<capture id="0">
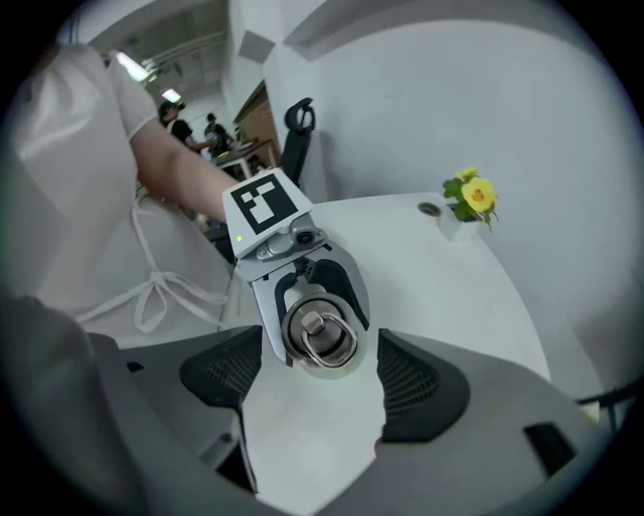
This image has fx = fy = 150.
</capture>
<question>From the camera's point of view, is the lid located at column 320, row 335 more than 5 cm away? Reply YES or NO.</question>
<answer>YES</answer>
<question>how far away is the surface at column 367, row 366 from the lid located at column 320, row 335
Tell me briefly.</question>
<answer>Estimated: 15.0 cm.</answer>
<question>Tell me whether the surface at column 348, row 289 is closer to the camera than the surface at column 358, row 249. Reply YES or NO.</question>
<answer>YES</answer>
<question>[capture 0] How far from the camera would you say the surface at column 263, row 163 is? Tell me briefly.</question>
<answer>The camera is 274.8 cm from the surface at column 263, row 163.</answer>
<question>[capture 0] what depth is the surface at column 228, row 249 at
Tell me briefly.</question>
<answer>Its depth is about 65.2 cm.</answer>
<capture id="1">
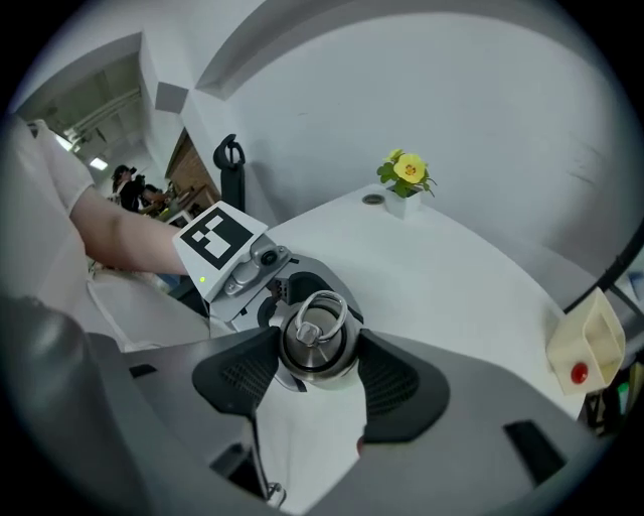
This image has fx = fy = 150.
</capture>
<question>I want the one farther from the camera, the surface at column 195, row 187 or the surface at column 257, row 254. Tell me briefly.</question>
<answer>The more distant is the surface at column 195, row 187.</answer>
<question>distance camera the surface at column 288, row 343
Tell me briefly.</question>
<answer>Depth: 8.5 cm.</answer>
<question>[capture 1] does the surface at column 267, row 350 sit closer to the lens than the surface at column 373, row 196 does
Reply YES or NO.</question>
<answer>YES</answer>
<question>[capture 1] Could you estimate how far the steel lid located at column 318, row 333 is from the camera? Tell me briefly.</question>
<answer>Estimated at 7.9 cm.</answer>
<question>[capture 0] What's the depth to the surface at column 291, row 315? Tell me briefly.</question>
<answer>10.3 cm from the camera.</answer>
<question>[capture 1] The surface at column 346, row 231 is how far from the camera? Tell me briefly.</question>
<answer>About 36.4 cm.</answer>
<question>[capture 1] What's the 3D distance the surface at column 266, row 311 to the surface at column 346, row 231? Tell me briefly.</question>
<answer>It comes to 27.2 cm.</answer>
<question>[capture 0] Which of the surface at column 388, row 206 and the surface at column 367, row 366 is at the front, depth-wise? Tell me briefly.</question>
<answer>Should be the surface at column 367, row 366.</answer>
